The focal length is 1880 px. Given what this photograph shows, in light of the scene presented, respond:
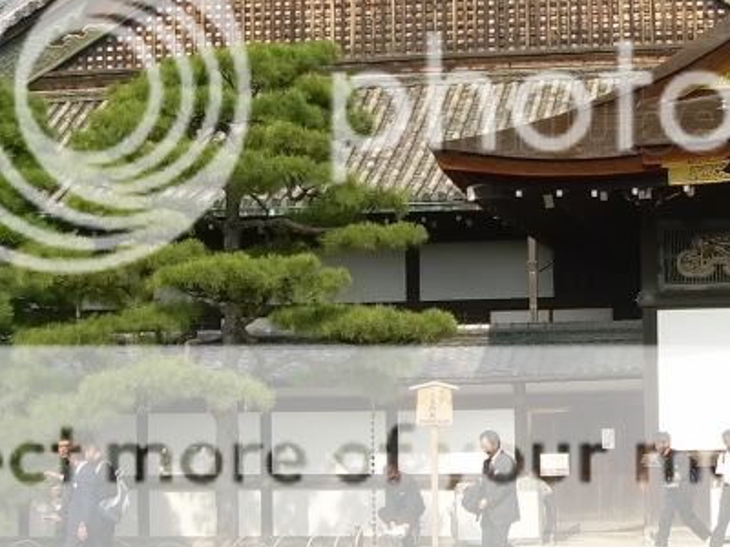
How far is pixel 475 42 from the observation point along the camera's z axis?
29.4m

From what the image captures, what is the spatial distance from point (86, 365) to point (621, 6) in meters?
11.6

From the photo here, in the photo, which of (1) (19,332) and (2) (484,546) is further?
(1) (19,332)

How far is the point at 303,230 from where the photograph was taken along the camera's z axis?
2232cm

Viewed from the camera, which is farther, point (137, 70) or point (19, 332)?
point (137, 70)

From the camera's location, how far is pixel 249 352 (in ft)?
71.1

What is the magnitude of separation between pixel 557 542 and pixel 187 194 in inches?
236

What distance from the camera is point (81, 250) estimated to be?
2158cm

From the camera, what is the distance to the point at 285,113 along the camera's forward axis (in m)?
21.7

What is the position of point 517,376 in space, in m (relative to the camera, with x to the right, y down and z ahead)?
(1.87, 1.27, 23.20)

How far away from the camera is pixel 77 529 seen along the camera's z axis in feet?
58.1

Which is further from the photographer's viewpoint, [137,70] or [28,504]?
[137,70]

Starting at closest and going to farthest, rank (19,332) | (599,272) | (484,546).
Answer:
1. (484,546)
2. (19,332)
3. (599,272)

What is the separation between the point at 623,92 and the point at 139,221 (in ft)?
18.7

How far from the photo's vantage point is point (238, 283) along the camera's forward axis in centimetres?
2051

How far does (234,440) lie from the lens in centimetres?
2374

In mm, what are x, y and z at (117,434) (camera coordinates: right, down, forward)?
(-3095, 2024, 24458)

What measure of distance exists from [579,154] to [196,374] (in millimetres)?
4828

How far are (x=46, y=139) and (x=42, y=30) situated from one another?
27.6 feet

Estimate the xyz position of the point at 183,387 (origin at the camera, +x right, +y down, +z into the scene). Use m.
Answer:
(-1.88, 1.18, 20.13)

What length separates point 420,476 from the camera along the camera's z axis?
2356cm

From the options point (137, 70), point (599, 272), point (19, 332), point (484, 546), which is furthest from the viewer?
point (137, 70)

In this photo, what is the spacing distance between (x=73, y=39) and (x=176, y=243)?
35.0ft
